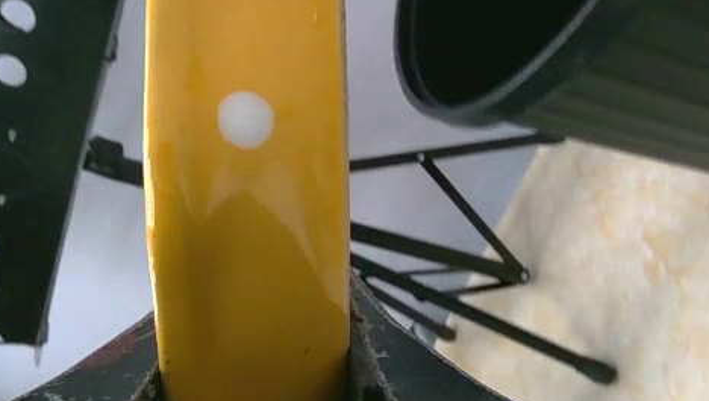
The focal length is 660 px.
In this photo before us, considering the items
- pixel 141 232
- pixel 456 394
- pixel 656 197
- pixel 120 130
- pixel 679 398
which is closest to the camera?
pixel 456 394

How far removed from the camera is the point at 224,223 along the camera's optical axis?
0.084 metres

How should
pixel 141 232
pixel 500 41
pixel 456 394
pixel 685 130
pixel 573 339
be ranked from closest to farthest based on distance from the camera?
pixel 456 394
pixel 685 130
pixel 500 41
pixel 573 339
pixel 141 232

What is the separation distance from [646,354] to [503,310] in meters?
0.192

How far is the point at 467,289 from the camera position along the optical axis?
0.747 meters

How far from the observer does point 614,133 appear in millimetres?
300

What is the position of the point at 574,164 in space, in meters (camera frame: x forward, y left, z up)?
(0.649, -0.210, 0.035)

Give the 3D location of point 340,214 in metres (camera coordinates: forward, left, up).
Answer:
(0.091, 0.002, -0.002)

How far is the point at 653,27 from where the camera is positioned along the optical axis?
0.236 meters

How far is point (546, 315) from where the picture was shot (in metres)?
0.632

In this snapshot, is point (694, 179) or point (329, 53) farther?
point (694, 179)

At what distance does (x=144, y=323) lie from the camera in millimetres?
101

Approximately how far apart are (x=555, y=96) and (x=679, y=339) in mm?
310

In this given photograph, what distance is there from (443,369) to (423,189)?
0.681m

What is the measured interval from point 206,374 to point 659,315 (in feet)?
1.628

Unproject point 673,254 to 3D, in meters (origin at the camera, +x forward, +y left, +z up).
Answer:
(0.516, -0.238, -0.041)

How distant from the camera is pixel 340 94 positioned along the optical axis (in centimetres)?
8.9

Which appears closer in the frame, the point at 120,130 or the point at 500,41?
the point at 500,41

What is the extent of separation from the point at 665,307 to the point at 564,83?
12.72 inches

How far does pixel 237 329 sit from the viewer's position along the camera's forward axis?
0.286 feet

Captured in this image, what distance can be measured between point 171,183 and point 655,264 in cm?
51.8

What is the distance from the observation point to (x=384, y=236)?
0.606 m

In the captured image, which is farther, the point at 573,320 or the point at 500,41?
the point at 573,320
